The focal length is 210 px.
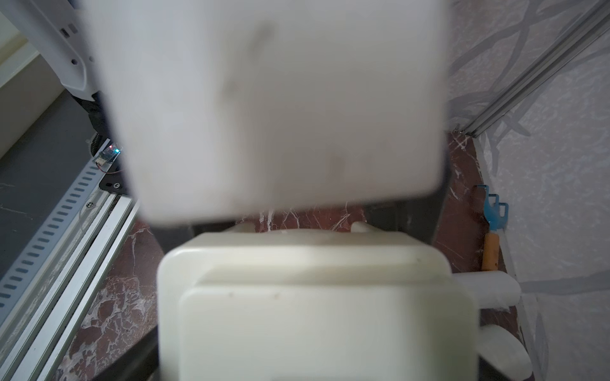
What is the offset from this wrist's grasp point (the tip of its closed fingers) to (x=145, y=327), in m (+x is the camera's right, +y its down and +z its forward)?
(-0.223, 0.135, 0.218)

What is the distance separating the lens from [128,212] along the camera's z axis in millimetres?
382

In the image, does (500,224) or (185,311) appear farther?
(500,224)

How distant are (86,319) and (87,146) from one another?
30.1cm

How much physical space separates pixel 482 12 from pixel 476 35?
40 mm

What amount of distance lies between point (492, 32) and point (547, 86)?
16.2cm

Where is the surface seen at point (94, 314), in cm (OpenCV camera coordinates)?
(-29.7, 16.7, 31.3)

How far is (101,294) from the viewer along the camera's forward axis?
32.5cm

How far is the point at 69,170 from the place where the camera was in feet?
1.301

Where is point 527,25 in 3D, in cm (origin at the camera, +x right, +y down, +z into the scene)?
(44.9, -30.3, 41.7)

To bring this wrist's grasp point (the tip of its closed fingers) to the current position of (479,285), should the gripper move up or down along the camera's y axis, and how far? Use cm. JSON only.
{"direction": "down", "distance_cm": 9.5}

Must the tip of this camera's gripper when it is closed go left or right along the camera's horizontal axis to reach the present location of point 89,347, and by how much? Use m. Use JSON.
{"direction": "left", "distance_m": 0.290}

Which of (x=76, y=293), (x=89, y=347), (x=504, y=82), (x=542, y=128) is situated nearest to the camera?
(x=89, y=347)

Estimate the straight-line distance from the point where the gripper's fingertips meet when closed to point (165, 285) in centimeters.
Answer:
5.7

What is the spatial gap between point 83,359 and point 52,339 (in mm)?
54

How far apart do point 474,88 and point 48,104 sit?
971mm

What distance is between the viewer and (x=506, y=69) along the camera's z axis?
483mm

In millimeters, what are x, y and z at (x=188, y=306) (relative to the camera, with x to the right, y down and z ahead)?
(-26, 26, 52)

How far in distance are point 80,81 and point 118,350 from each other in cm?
34.2

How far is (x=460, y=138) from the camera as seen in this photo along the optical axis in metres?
0.567

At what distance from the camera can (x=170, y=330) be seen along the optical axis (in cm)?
6.1

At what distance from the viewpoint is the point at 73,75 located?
0.270 m

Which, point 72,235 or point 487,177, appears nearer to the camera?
point 72,235

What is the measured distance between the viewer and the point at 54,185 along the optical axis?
38.2 centimetres

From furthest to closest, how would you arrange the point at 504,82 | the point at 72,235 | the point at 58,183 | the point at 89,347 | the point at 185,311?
1. the point at 504,82
2. the point at 58,183
3. the point at 72,235
4. the point at 89,347
5. the point at 185,311

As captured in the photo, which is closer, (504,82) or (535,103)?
(535,103)

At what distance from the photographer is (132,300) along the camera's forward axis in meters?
0.326
